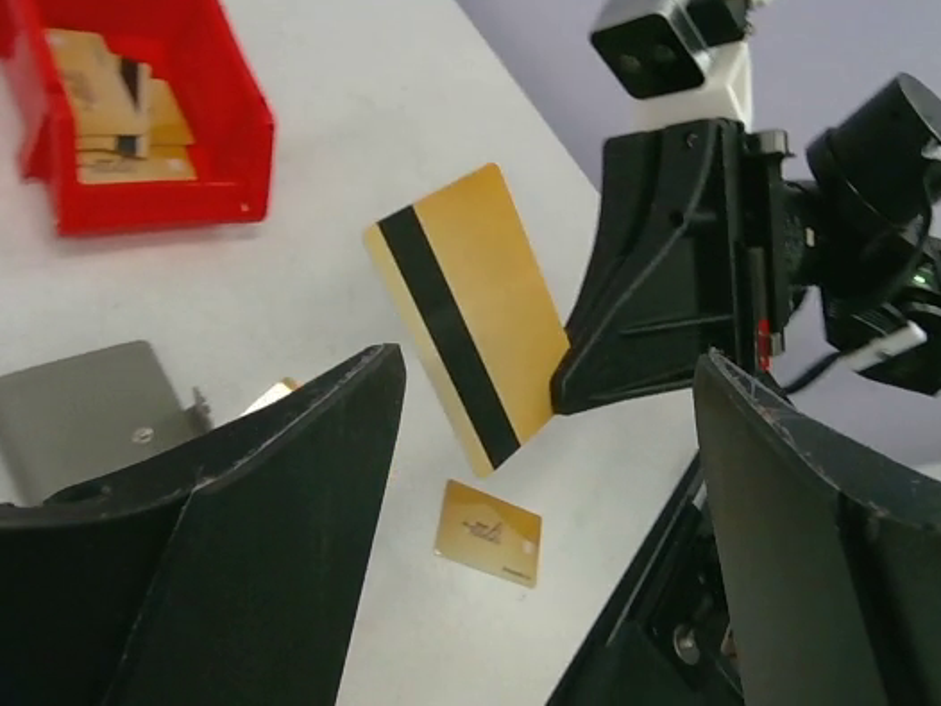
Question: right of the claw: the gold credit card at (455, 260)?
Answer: No

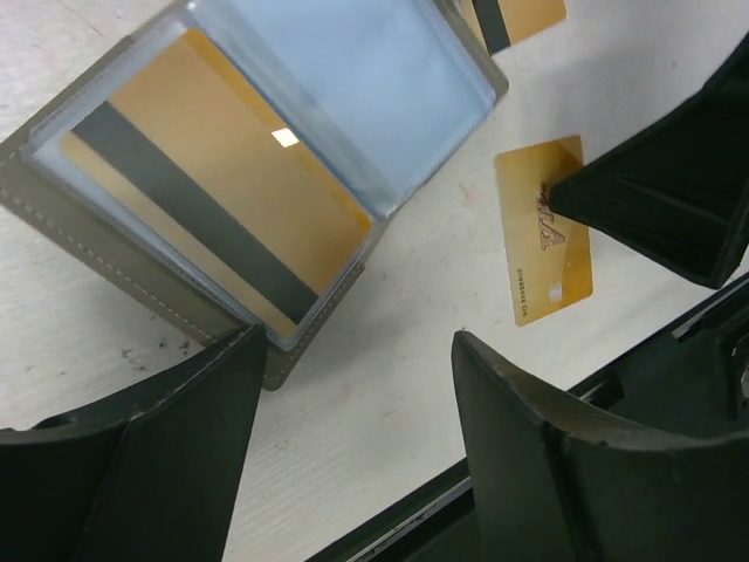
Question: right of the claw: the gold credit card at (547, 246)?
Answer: Yes

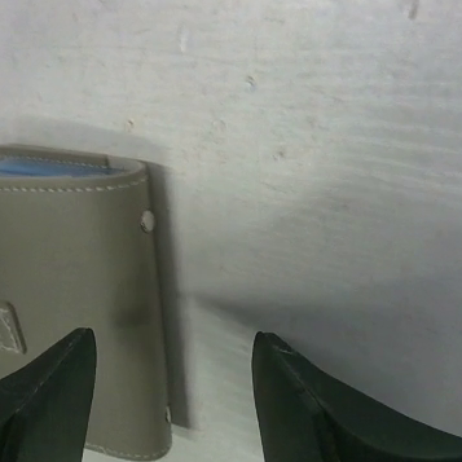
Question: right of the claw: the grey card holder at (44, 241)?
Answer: No

